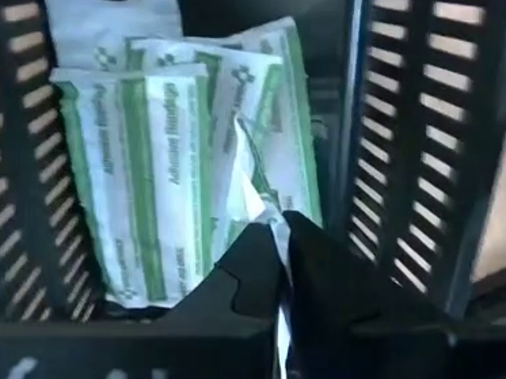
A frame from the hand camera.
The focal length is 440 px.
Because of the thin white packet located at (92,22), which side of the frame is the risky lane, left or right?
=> left
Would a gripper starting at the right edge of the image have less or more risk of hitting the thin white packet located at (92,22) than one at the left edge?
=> less
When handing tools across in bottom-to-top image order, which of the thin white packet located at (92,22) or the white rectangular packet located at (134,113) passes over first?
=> the white rectangular packet
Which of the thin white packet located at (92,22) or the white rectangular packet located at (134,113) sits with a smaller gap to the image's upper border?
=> the thin white packet
